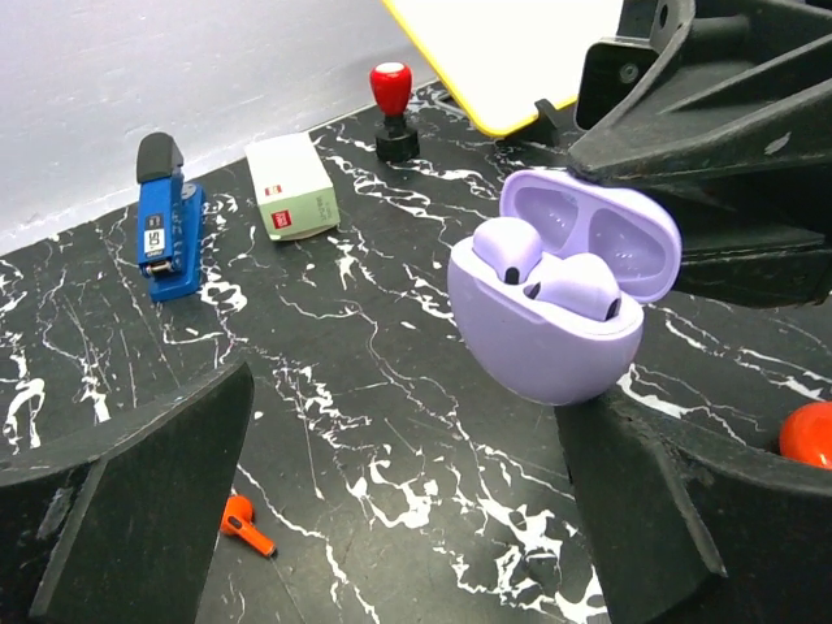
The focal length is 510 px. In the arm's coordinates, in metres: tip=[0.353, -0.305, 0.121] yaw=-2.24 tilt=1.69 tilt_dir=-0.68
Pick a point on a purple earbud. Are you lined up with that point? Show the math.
Purple earbud: at (507, 241)
Going straight down, the gripper lands at: (422, 537)
Error right in the picture ≈ 0.028 m
Error up in the picture ≈ -0.002 m
Picture right, in the arm's axes = (cos(yaw), sin(yaw)) = (cos(-2.24), sin(-2.24)) = (-0.620, -0.784)
Picture up, in the arm's axes = (-sin(yaw), cos(yaw)) = (0.784, -0.620)
Move = error right * picture right + error up * picture up = 0.028 * (-0.620, -0.784) + (-0.002) * (0.784, -0.620) = (-0.019, -0.021) m
New position = tip + move = (0.353, -0.305) + (-0.019, -0.021) = (0.334, -0.326) m
Length of the move = sqrt((-0.019)^2 + (-0.021)^2) = 0.028 m
Lined up (within 0.02 m)? 0.028 >= 0.02, so no
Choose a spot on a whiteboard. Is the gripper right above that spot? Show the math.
Whiteboard: at (503, 55)
Going straight down, the gripper lands at: (422, 537)
Error right in the picture ≈ 0.086 m
Error up in the picture ≈ 0.398 m
Picture right, in the arm's axes = (cos(yaw), sin(yaw)) = (cos(-2.24), sin(-2.24)) = (-0.620, -0.784)
Picture up, in the arm's axes = (-sin(yaw), cos(yaw)) = (0.784, -0.620)
Move = error right * picture right + error up * picture up = 0.086 * (-0.620, -0.784) + 0.398 * (0.784, -0.620) = (0.259, -0.314) m
New position = tip + move = (0.353, -0.305) + (0.259, -0.314) = (0.612, -0.619) m
Length of the move = sqrt(0.259^2 + (-0.314)^2) = 0.407 m
Lined up (within 0.02 m)? 0.407 >= 0.02, so no
